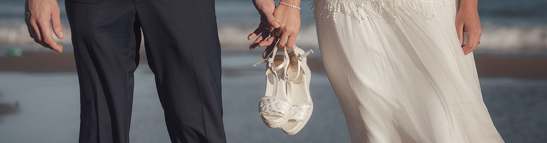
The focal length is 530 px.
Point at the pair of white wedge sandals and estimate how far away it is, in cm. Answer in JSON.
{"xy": [287, 90], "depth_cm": 156.2}
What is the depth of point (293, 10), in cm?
139.8
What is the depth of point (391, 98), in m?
1.392
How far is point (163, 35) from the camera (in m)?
1.304
